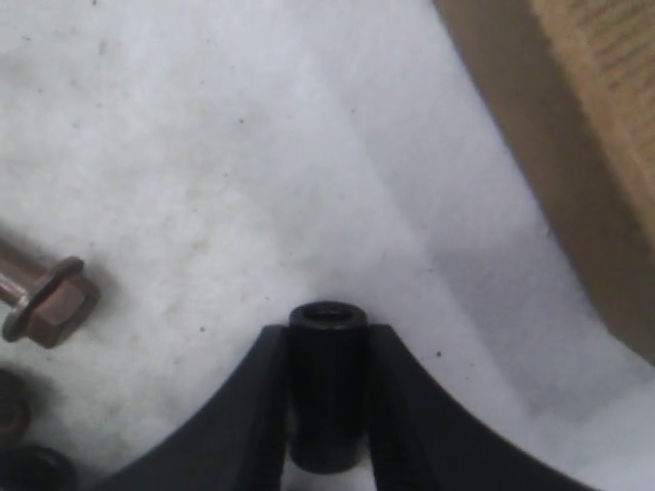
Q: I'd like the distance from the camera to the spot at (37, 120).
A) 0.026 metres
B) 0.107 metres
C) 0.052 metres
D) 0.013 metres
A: B)
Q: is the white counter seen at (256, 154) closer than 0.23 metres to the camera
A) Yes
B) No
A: A)
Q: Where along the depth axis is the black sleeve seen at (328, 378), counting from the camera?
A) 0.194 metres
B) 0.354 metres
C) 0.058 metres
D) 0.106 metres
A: D)
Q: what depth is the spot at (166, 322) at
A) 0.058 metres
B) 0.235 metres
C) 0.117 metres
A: C)
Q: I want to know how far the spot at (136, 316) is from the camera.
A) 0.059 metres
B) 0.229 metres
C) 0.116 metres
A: C)
